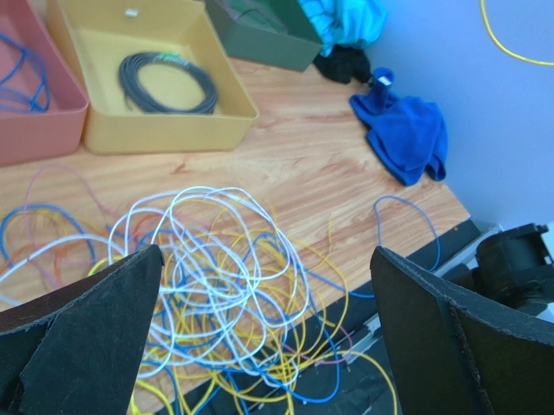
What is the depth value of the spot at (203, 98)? around 48.5 centimetres
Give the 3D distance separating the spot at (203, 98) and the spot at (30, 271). around 29.6 centimetres
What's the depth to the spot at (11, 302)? around 26.1 centimetres
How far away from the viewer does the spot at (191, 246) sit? around 36.2 centimetres
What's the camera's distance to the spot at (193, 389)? around 29.2 centimetres
